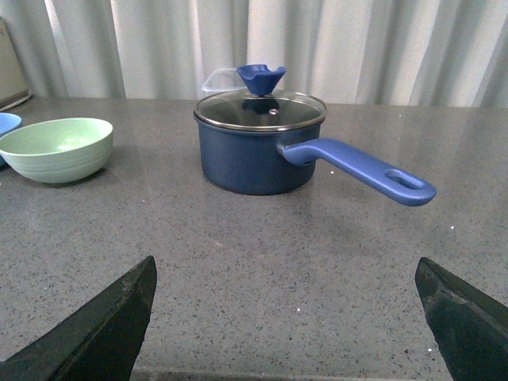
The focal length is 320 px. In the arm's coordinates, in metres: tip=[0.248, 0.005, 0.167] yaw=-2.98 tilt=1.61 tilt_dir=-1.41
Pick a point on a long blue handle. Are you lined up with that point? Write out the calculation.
Long blue handle: pixel (398, 184)
Spot straight below the gripper: below the image
Gap right in the image ≈ 0.094 m
Gap up in the image ≈ 0.123 m
Image right, in the arm's axes = (cos(yaw), sin(yaw)) = (cos(-2.98), sin(-2.98)) = (-0.987, -0.161)
Image up, in the arm's axes = (-sin(yaw), cos(yaw)) = (0.161, -0.987)
Move = gap right * image right + gap up * image up = 0.094 * (-0.987, -0.161) + 0.123 * (0.161, -0.987) = (-0.073, -0.137) m
New position = tip + move = (0.248, 0.005) + (-0.073, -0.137) = (0.175, -0.132) m
Length of the move = sqrt((-0.073)^2 + (-0.137)^2) = 0.155 m
Lined up (within 0.02 m)? 0.155 >= 0.02, so no
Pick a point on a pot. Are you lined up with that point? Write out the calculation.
Pot: pixel (262, 146)
Spot straight below the gripper: below the image
Gap right in the image ≈ 0.000 m
Gap up in the image ≈ 0.260 m
Image right, in the arm's axes = (cos(yaw), sin(yaw)) = (cos(-2.98), sin(-2.98)) = (-0.987, -0.161)
Image up, in the arm's axes = (-sin(yaw), cos(yaw)) = (0.161, -0.987)
Move = gap right * image right + gap up * image up = 0.000 * (-0.987, -0.161) + 0.260 * (0.161, -0.987) = (0.042, -0.257) m
New position = tip + move = (0.248, 0.005) + (0.042, -0.257) = (0.290, -0.252) m
Length of the move = sqrt(0.042^2 + (-0.257)^2) = 0.260 m
Lined up (within 0.02 m)? 0.260 >= 0.02, so no
